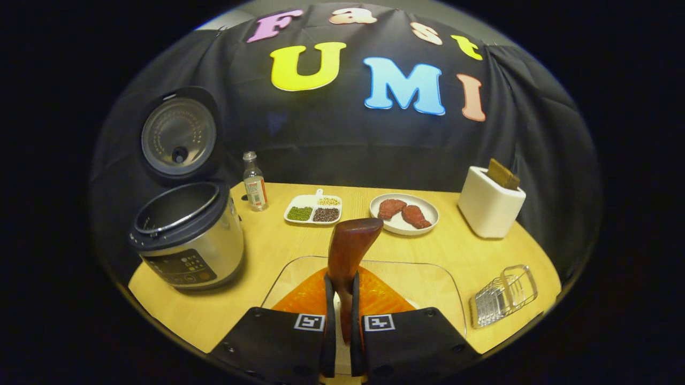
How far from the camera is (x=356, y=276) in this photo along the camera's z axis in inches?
4.40

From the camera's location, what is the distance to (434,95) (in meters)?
0.57

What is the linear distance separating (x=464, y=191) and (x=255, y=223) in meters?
0.68

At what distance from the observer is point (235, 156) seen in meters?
0.70

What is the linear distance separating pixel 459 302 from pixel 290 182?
0.79 m

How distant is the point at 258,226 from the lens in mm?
432

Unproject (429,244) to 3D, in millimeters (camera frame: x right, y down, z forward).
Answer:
(203, 130, 359)

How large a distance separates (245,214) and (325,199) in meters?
0.27

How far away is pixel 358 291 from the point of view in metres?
0.10

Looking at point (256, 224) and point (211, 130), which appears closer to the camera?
point (211, 130)

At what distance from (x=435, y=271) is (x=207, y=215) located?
41.8 centimetres

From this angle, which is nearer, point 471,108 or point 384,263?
point 384,263

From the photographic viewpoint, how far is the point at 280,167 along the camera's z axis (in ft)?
2.43

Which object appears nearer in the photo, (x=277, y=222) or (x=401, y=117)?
(x=277, y=222)

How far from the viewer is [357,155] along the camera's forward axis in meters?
0.72

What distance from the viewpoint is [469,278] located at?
24.1cm

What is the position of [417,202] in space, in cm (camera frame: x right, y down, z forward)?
(23.3, 2.6, 51.4)
